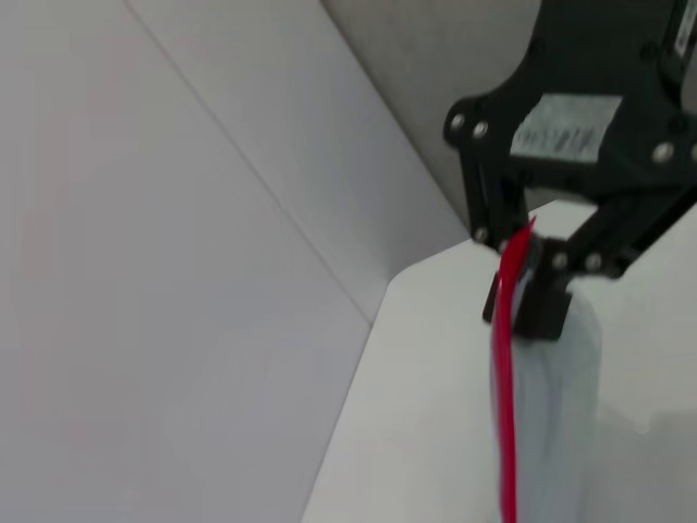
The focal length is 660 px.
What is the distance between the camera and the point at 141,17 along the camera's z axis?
0.539 m

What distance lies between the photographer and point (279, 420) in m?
0.520

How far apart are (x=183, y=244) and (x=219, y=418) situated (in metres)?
0.132

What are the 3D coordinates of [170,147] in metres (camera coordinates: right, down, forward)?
(-0.134, -0.092, 0.523)

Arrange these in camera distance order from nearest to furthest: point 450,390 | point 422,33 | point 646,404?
1. point 646,404
2. point 450,390
3. point 422,33

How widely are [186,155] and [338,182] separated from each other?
0.208 meters

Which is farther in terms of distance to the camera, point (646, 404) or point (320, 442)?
point (320, 442)

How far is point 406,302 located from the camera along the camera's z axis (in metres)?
0.660

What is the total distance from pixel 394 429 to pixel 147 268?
0.217 metres

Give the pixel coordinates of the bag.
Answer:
(562,415)

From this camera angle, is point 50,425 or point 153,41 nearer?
point 50,425

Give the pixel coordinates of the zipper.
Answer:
(503, 415)

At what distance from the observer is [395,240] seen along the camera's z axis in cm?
76.5

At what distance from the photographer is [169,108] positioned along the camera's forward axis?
1.755 feet

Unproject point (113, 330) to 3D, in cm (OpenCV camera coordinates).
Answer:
(-14.5, 4.2, 42.5)

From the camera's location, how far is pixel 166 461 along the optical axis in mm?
423

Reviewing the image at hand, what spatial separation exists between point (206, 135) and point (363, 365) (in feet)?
0.816

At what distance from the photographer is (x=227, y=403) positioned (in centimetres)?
48.3

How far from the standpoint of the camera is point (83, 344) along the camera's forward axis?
0.405 meters
